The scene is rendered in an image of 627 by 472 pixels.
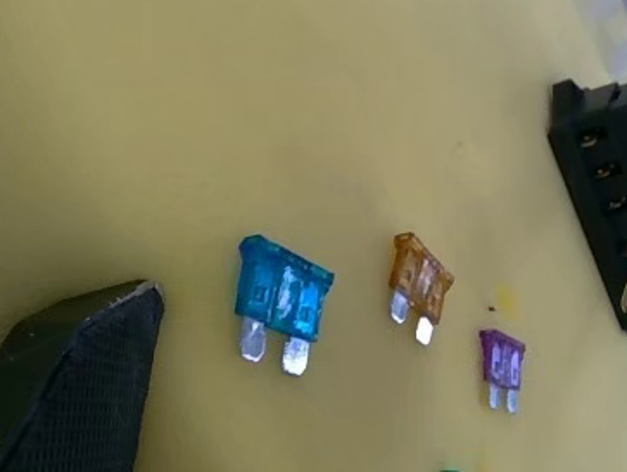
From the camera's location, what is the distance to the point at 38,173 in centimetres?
9.0

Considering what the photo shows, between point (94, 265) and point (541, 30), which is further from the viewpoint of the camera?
point (541, 30)

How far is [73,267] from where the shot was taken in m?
0.089

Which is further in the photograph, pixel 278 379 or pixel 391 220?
pixel 391 220

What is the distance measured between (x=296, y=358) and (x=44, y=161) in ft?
0.169

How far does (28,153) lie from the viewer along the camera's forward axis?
3.54 inches

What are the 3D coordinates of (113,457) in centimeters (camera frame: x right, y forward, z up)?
(-2.3, 7.7, -2.5)

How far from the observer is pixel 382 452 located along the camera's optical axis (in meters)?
0.130

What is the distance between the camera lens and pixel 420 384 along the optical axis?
0.148 metres

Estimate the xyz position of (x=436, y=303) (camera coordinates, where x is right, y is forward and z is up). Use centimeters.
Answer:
(2.8, 15.6, -1.5)

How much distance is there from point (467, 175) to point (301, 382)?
0.326 feet

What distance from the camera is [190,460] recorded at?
96mm

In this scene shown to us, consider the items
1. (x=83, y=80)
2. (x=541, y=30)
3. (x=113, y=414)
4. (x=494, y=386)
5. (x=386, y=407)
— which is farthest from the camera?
(x=541, y=30)

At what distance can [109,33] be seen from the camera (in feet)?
0.333

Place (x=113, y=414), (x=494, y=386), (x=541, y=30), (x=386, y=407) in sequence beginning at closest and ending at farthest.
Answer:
(x=113, y=414)
(x=386, y=407)
(x=494, y=386)
(x=541, y=30)

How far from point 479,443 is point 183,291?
9.4 cm

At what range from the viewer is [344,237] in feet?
0.454

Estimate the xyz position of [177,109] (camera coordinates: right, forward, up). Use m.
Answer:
(-0.022, 0.109, 0.020)

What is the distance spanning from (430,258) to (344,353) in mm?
38

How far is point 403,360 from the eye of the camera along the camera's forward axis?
145 millimetres

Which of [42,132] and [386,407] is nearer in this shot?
[42,132]

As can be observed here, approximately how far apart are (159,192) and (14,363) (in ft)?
0.134
